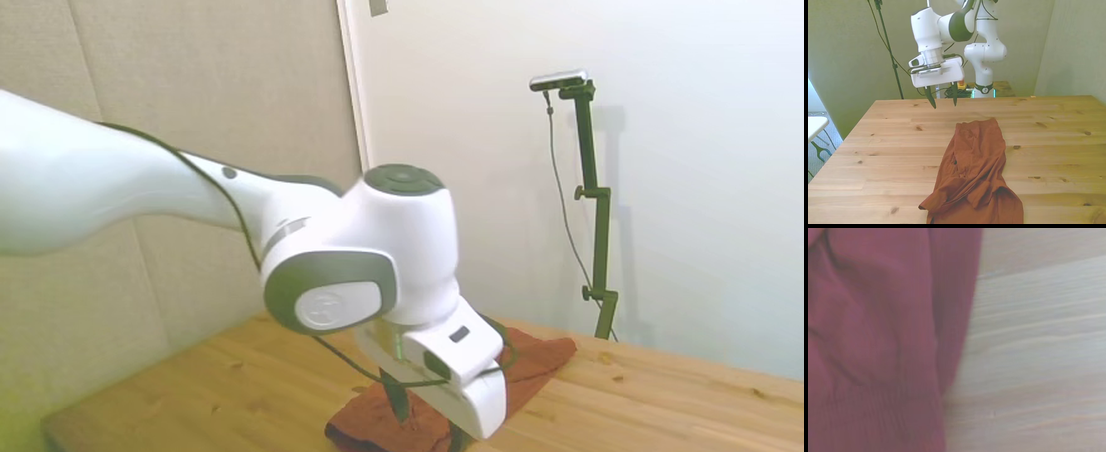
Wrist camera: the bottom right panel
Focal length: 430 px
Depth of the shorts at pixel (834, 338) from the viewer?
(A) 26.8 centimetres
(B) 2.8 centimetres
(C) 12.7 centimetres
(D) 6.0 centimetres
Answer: (A) 26.8 centimetres
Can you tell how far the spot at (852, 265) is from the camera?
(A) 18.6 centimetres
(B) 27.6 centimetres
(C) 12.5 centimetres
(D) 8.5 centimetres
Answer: (B) 27.6 centimetres
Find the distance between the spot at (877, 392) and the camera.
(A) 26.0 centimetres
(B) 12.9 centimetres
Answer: (A) 26.0 centimetres
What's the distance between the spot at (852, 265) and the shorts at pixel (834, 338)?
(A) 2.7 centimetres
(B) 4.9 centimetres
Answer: (B) 4.9 centimetres
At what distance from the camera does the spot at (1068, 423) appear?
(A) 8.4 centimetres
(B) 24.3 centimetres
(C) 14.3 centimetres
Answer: (B) 24.3 centimetres
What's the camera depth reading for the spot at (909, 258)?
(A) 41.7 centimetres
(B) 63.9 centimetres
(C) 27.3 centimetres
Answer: (C) 27.3 centimetres
